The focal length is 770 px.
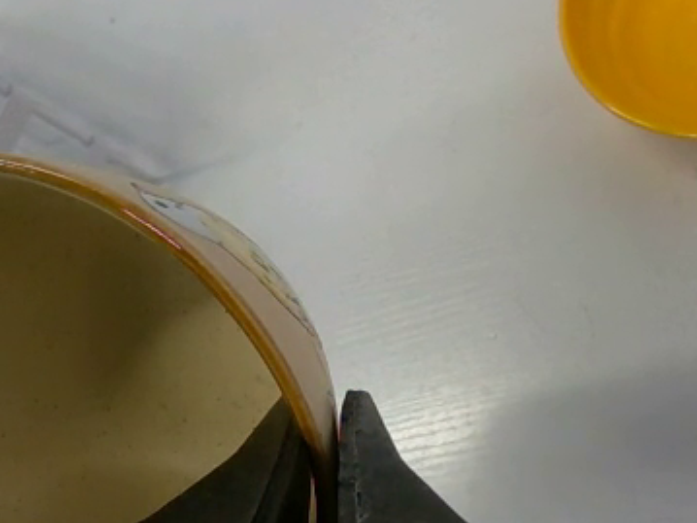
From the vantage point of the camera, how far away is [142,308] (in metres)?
0.183

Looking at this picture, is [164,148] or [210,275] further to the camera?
[164,148]

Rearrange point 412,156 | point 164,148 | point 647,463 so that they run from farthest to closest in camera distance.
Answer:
1. point 164,148
2. point 412,156
3. point 647,463

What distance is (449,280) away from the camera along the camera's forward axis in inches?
14.39

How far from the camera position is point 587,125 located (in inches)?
14.12

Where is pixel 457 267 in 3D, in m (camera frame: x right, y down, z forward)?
(0.052, 0.003, 0.366)

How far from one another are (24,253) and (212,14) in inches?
13.56

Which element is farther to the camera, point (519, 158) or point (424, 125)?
point (424, 125)

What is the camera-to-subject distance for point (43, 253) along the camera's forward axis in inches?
6.63

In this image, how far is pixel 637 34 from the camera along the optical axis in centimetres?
33.6

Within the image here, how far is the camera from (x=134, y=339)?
186 mm

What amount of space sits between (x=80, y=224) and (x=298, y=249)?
0.243m

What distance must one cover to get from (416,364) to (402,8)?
0.193m

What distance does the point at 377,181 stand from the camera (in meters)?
0.397

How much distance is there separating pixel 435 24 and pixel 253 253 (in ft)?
0.980

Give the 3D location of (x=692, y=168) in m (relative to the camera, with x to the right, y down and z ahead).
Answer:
(0.149, -0.040, 0.333)

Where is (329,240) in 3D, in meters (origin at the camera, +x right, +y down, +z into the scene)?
(-0.010, -0.011, 0.399)

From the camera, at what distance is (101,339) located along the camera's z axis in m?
0.185

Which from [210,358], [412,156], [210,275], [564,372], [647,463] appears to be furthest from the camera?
[412,156]

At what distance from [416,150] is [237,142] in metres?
0.110

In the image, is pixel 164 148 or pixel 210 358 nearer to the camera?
pixel 210 358

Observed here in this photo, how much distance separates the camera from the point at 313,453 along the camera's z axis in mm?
115

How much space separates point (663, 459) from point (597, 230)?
10.3 cm
